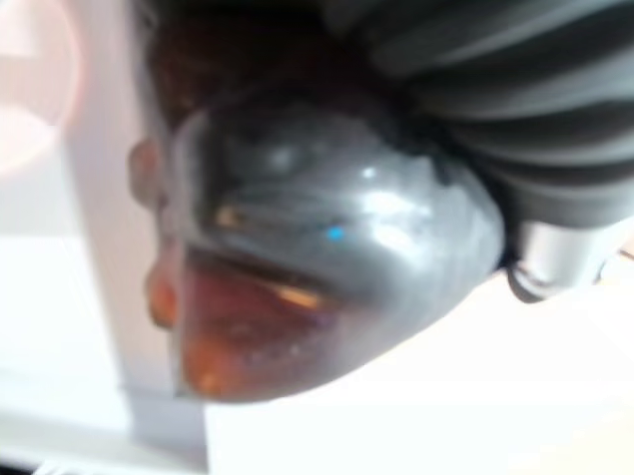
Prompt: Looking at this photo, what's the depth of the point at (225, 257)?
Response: The depth is 60 millimeters.

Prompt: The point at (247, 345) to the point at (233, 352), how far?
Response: About 3 millimeters apart.

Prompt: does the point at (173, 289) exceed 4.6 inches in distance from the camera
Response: No

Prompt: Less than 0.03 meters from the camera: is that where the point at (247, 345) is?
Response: No

